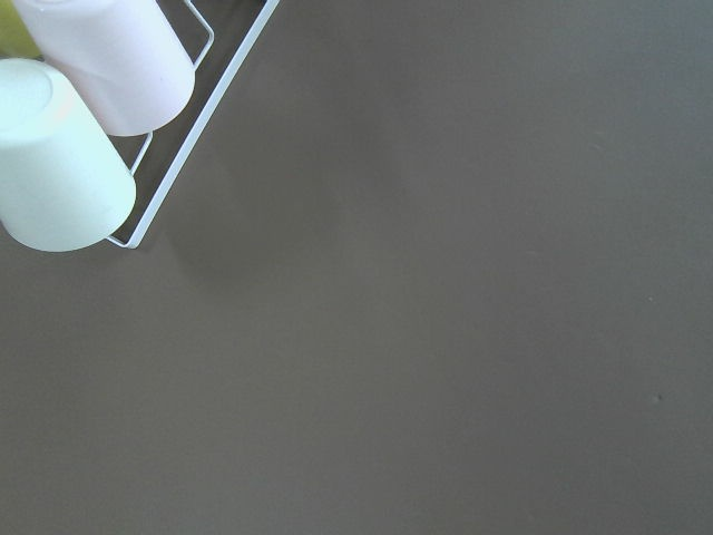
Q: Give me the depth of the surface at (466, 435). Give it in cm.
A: The camera is 37.6 centimetres from the surface at (466, 435).
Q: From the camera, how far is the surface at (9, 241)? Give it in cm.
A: It's roughly 39.9 centimetres from the lens.
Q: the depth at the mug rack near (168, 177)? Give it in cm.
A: Its depth is about 39.2 centimetres.
